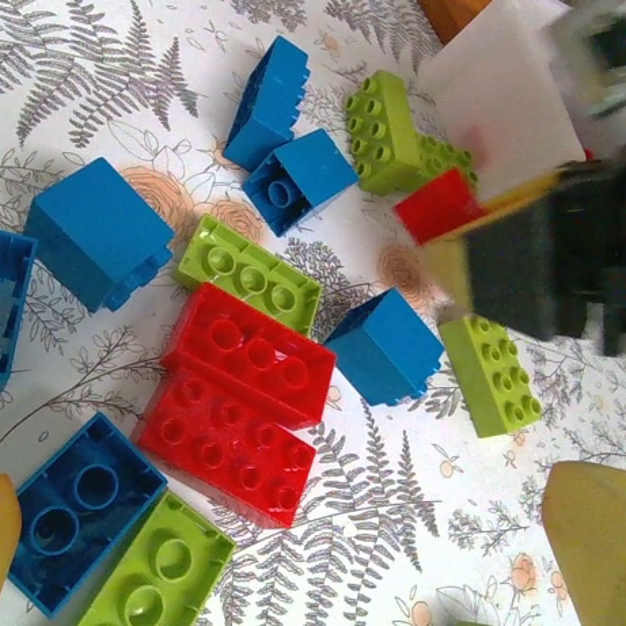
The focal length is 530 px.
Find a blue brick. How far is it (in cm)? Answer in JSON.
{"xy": [103, 239], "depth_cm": 17.8}
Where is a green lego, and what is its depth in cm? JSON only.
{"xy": [163, 579], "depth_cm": 16.6}
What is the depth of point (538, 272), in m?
0.21
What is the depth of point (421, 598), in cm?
22.7
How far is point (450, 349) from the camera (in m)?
0.29
